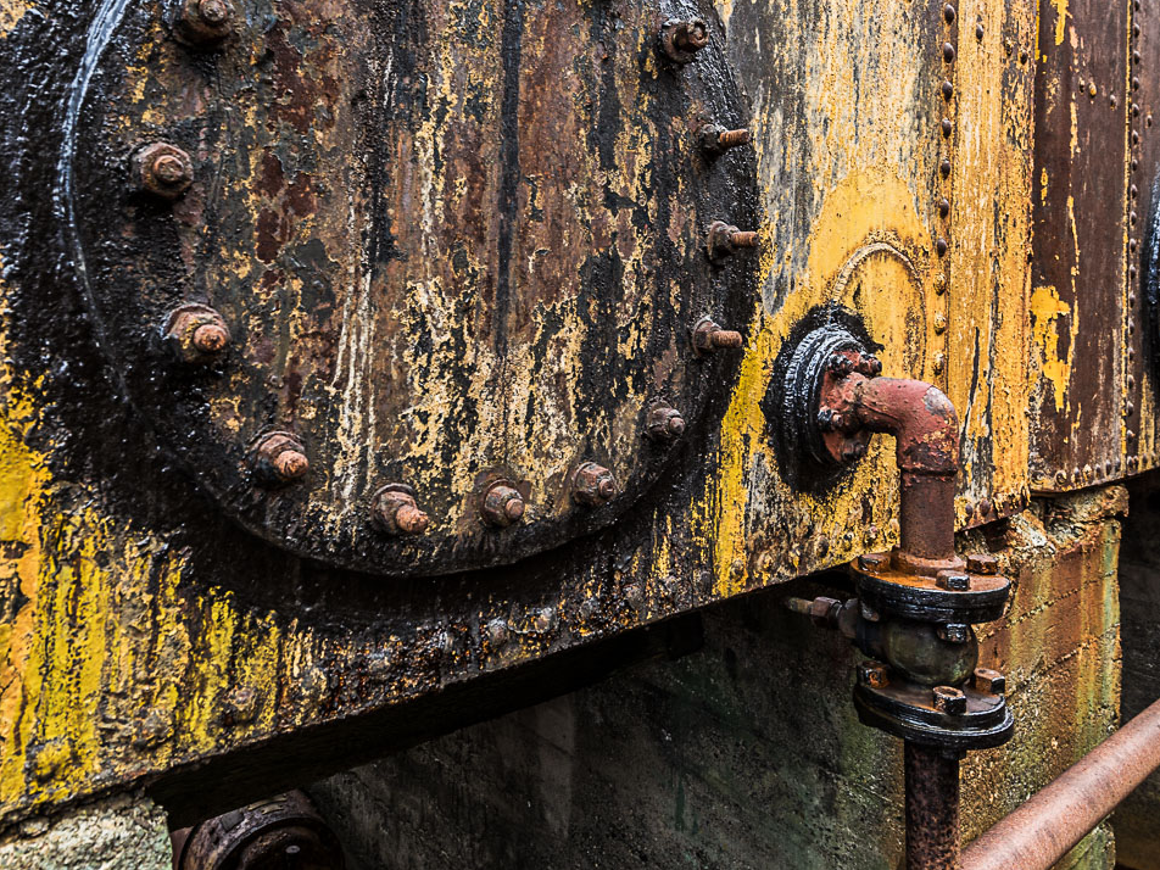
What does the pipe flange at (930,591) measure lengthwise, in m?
0.148 m
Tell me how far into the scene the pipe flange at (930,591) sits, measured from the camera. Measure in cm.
103.9 cm
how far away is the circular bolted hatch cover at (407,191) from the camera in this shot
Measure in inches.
28.9 in
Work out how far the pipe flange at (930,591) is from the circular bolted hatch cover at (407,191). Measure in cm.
66.2 cm
